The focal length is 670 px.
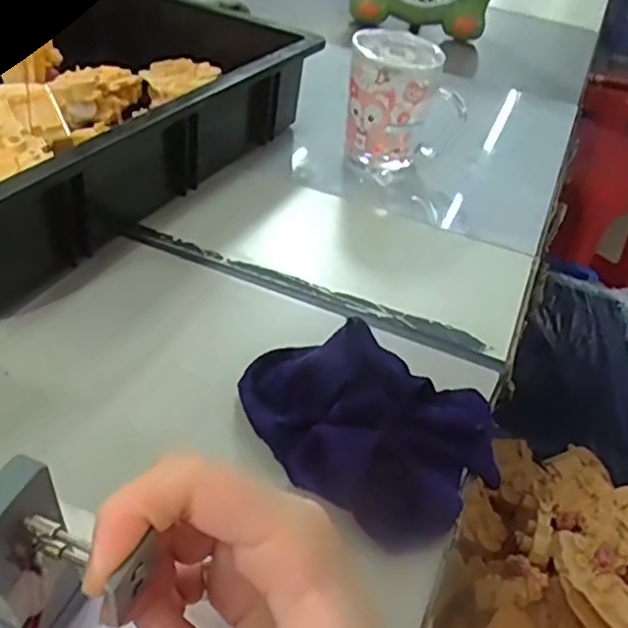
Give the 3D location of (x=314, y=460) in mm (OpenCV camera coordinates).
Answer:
(0, 80, 363)

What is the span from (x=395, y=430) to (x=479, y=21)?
84.1cm

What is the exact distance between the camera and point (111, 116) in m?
0.634

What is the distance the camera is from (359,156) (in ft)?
2.130

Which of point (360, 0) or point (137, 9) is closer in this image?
point (137, 9)

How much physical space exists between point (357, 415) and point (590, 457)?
0.559 metres

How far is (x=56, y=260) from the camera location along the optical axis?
474 millimetres

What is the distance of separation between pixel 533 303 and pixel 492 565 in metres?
0.294

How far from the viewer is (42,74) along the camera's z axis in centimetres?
65.6

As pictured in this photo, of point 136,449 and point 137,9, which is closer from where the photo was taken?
point 136,449

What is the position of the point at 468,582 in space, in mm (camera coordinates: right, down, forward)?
(140, 245, 608)

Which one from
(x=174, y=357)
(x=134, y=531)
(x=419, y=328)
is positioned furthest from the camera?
(x=419, y=328)

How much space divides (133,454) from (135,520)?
0.217 meters

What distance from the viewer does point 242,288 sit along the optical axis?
0.488 m

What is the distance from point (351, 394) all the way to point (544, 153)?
1.649 ft

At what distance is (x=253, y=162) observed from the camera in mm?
667

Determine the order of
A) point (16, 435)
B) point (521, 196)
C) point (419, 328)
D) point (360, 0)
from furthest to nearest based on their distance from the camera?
point (360, 0) > point (521, 196) > point (419, 328) > point (16, 435)

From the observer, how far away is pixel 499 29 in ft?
3.297

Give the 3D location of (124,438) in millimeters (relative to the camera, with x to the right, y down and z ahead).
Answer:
(-110, 72, 387)

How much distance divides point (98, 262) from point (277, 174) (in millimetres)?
235

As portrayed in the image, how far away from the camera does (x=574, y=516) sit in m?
0.688

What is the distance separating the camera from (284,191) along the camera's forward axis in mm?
658

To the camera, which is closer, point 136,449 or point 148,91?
point 136,449
